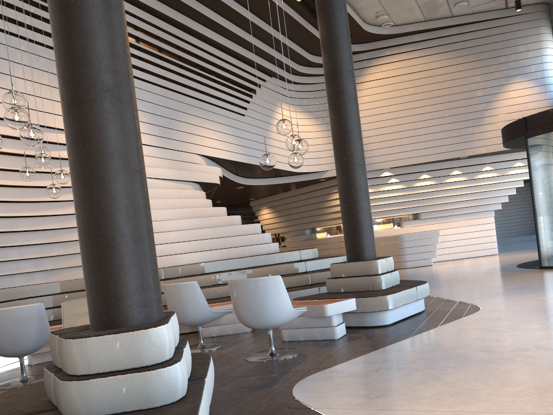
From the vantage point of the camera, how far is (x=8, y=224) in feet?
22.0

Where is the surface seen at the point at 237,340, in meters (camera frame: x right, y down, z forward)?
(-0.45, 1.53, 6.05)

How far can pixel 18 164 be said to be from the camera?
661cm

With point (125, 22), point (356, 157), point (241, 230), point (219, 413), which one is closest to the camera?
point (125, 22)

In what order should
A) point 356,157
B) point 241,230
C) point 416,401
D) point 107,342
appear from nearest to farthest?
point 107,342, point 416,401, point 356,157, point 241,230

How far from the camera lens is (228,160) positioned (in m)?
11.1

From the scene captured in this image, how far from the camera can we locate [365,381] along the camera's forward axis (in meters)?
3.64

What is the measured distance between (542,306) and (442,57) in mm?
9807

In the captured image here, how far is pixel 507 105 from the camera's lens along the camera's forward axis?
13850 mm

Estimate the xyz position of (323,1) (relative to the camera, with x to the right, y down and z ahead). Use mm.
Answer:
(566, -2496, 6812)

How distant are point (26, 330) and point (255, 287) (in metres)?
2.21

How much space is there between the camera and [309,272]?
8.17m

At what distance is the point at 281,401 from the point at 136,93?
6.42m

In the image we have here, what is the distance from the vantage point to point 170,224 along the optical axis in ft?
26.9

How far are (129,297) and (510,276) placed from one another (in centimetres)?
811

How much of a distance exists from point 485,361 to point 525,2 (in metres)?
12.4

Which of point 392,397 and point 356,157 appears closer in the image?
point 392,397

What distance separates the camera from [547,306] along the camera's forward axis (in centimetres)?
578

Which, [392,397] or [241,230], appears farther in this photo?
[241,230]

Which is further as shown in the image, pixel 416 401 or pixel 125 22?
pixel 416 401

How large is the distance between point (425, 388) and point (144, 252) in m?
1.97

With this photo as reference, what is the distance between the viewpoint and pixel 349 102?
6.69 metres

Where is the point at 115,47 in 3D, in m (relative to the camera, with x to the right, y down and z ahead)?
(-0.80, -0.79, 2.71)
